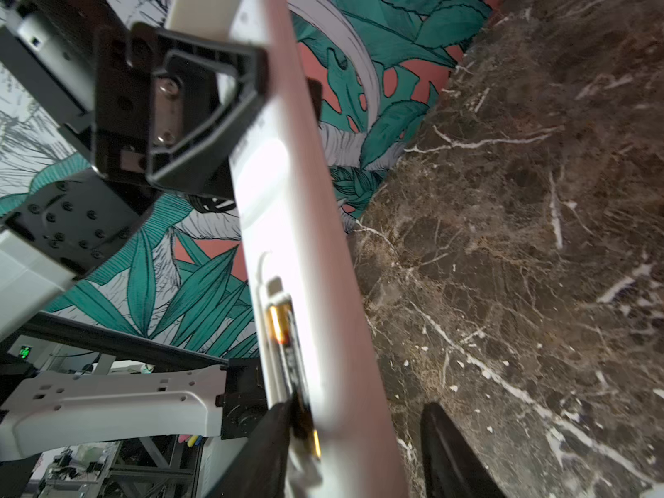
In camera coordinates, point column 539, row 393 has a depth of 0.204 metres.
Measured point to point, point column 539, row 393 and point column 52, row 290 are 0.384 metres apart.
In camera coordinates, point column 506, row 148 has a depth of 0.334 metres.
